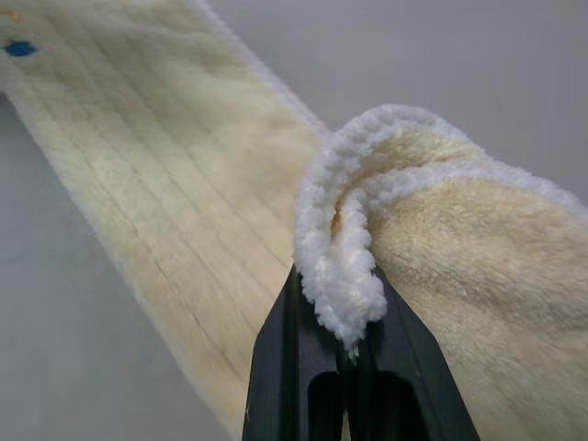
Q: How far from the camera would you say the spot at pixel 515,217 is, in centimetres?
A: 8.6 centimetres.
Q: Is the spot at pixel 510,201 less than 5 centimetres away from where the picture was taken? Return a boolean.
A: False
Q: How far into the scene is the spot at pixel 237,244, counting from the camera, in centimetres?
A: 11.9 centimetres.
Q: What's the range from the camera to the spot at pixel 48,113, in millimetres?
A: 156 millimetres.
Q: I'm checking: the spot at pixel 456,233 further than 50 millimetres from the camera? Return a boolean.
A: True
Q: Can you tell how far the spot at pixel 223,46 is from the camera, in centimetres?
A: 21.1 centimetres.
